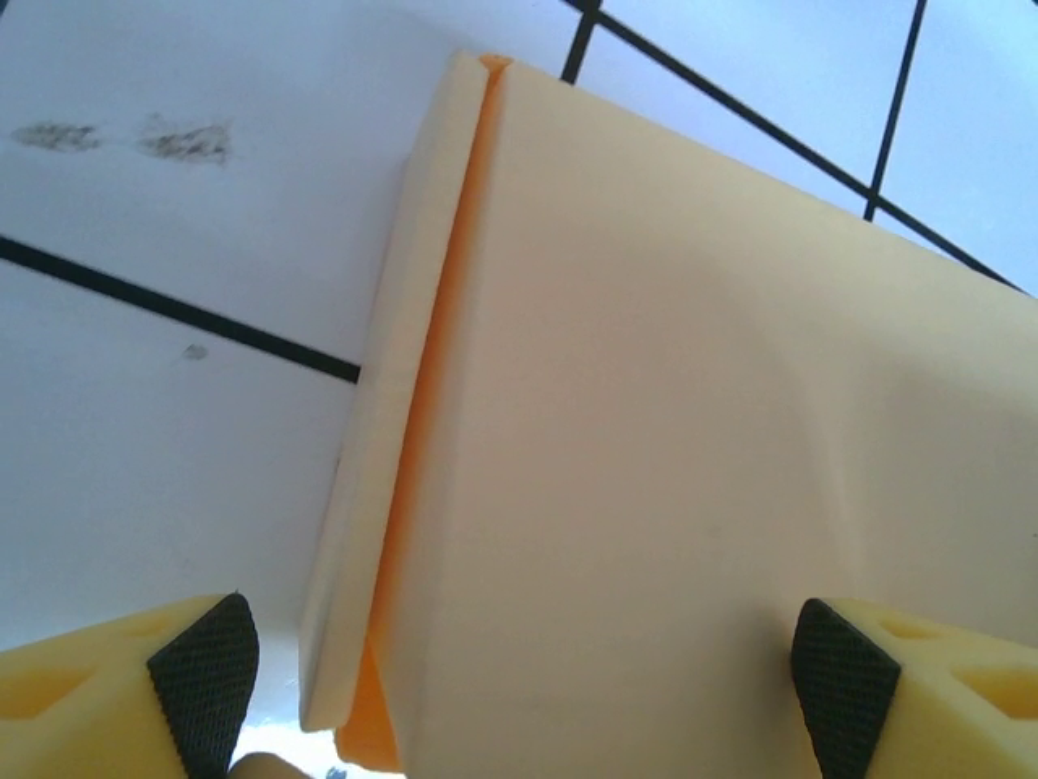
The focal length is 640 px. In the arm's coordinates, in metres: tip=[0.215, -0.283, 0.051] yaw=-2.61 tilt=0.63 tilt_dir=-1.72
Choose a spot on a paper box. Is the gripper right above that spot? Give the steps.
Paper box: at (681, 422)
Where the gripper would land: (525, 626)
Offset right in the picture ≈ 0.028 m
Offset up in the picture ≈ 0.029 m
Picture right, in the arm's axes = (cos(yaw), sin(yaw)) = (cos(-2.61), sin(-2.61)) = (-0.862, -0.507)
Picture up, in the arm's axes = (-sin(yaw), cos(yaw)) = (0.507, -0.862)
Move = offset right × picture right + offset up × picture up = 0.028 × (-0.862, -0.507) + 0.029 × (0.507, -0.862) = (-0.009, -0.039) m
New position = tip + move = (0.215, -0.283) + (-0.009, -0.039) = (0.206, -0.322) m
Distance to move = √((-0.009)² + (-0.039)²) = 0.040 m
Lined up (within 0.02 m)? 0.040 ≥ 0.02, so no
